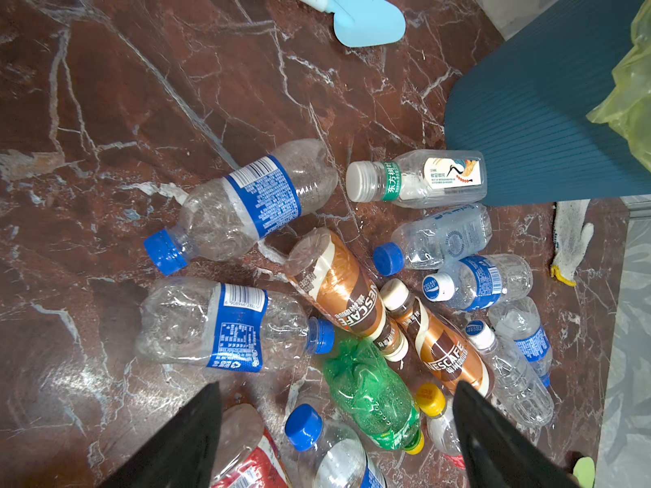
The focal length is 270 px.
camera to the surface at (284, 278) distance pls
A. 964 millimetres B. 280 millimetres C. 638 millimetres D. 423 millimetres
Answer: B
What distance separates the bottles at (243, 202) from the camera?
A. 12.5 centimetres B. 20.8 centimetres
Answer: B
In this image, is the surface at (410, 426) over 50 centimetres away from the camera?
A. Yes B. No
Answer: B
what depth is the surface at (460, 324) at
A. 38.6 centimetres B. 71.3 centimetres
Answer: A
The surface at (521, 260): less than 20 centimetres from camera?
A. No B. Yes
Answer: A
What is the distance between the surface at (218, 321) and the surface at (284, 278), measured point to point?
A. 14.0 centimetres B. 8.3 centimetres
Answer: B
